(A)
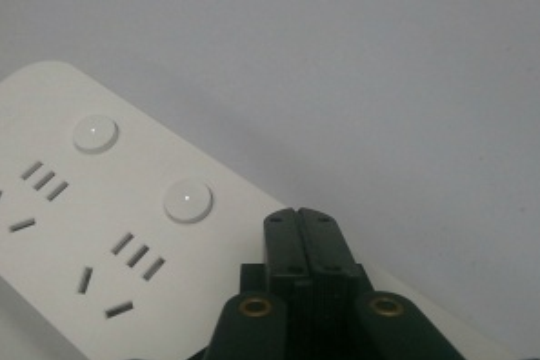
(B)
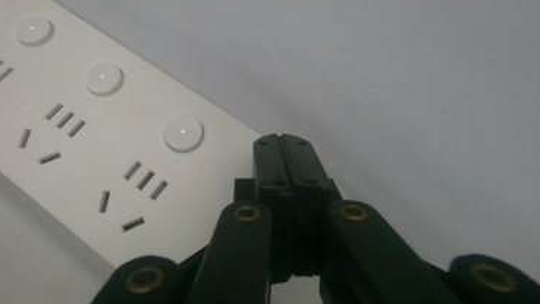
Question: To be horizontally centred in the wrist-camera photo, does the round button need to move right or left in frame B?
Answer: Right.

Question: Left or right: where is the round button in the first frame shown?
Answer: Left.

